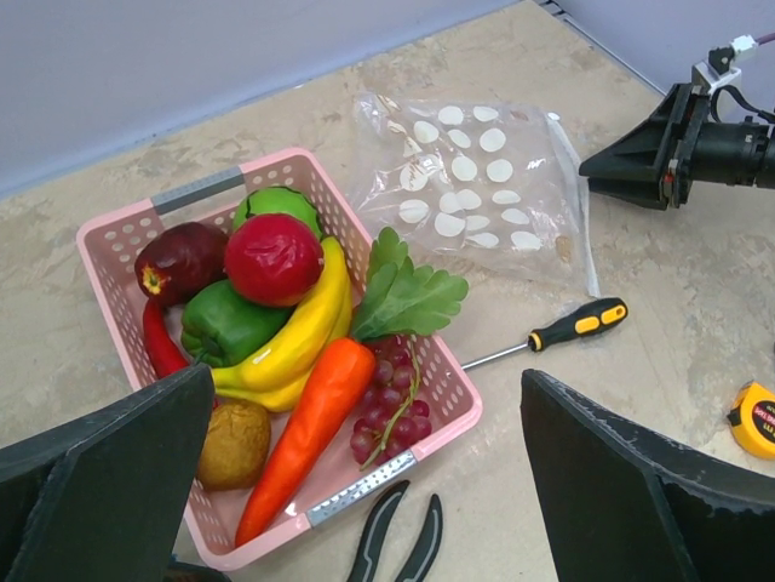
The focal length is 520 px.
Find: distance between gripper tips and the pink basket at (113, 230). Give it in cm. 37.0
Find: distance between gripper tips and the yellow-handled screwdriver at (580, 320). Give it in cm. 38.5
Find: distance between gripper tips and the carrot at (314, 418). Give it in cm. 24.9
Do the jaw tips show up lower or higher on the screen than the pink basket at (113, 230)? lower
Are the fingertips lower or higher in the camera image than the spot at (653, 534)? higher
